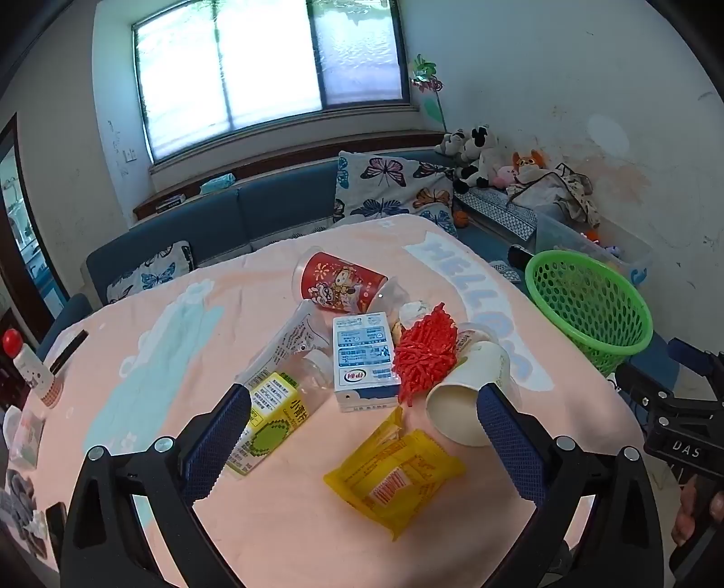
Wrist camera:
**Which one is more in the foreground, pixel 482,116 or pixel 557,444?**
pixel 557,444

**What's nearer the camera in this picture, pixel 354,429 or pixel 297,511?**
pixel 297,511

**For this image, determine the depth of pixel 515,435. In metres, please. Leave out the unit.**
0.074

